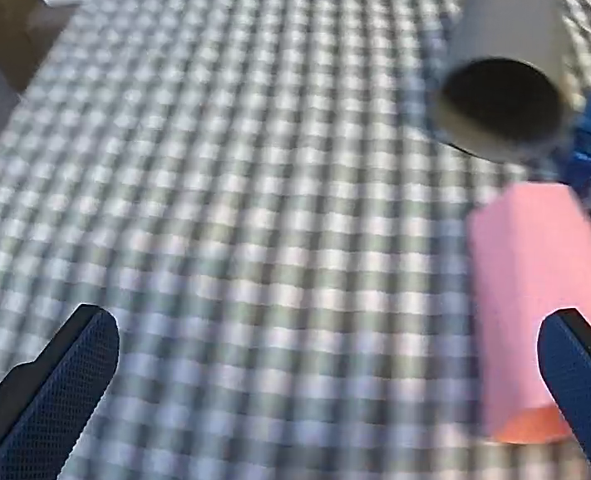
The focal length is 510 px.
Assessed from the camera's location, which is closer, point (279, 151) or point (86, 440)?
point (86, 440)

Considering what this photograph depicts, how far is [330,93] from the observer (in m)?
0.292

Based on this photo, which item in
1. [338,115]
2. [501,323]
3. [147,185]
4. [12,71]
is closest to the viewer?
[501,323]

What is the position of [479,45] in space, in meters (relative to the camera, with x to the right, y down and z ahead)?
(0.088, -0.091, 0.220)

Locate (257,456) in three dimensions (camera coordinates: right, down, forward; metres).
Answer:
(-0.016, 0.087, 0.191)

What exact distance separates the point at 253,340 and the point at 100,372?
118mm

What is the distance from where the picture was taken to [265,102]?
11.42 inches

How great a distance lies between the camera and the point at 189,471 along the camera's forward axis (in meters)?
0.188

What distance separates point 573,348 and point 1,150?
311 millimetres

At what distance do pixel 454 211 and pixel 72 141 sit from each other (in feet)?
0.715

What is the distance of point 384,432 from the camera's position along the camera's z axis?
194 millimetres

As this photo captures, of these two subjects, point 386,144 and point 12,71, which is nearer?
point 386,144

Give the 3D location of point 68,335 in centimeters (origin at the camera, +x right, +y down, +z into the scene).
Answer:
(-4.5, 2.0, 9.4)

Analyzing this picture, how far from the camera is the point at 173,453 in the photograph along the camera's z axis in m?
0.192

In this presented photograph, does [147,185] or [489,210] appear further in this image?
[147,185]

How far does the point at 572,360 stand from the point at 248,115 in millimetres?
231

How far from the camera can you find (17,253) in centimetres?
24.0

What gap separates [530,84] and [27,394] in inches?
11.54

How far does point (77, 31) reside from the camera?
335mm

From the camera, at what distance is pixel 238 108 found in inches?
11.37

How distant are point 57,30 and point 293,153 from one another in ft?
2.205

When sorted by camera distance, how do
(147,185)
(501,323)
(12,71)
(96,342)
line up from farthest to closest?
1. (12,71)
2. (147,185)
3. (501,323)
4. (96,342)

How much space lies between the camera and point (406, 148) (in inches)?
10.63
